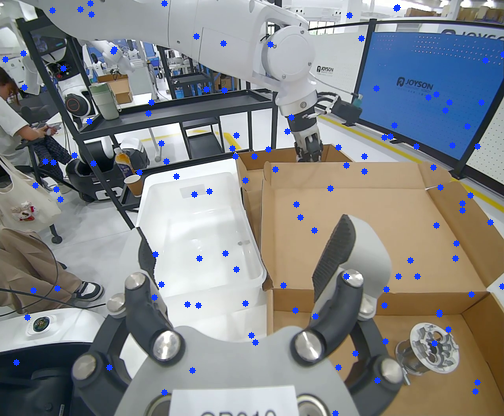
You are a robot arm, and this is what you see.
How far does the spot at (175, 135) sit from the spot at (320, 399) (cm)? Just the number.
284.9
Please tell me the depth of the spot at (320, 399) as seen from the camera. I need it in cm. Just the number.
4.6
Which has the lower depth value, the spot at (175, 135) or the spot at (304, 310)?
spot at (304, 310)
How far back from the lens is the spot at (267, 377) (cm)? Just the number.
5.1
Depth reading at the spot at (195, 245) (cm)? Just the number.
40.5
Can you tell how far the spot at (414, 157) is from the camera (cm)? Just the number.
168.6
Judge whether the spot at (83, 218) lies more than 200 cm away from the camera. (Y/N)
N
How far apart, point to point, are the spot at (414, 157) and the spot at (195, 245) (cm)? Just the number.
217.9
